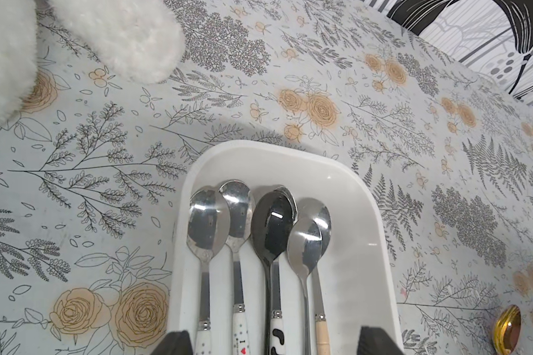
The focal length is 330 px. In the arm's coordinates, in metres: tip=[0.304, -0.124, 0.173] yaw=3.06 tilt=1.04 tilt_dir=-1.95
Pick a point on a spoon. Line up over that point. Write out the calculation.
Spoon: at (208, 215)
Going straight down, the gripper lands at: (166, 345)
Offset right in the picture ≈ 0.015 m
Offset up in the picture ≈ 0.084 m
Picture right, in the arm's axes = (cos(yaw), sin(yaw)) = (cos(3.06), sin(3.06)) = (-0.997, 0.082)
Picture up, in the arm's axes = (-sin(yaw), cos(yaw)) = (-0.082, -0.997)
Move = offset right × picture right + offset up × picture up = 0.015 × (-0.997, 0.082) + 0.084 × (-0.082, -0.997) = (-0.022, -0.083) m
Goal = tip + move = (0.304, -0.124) + (-0.022, -0.083) = (0.282, -0.207) m
Distance to move = √((-0.022)² + (-0.083)²) = 0.086 m
Lined up before the move (within 0.02 m)? 0.086 ≥ 0.02, so no
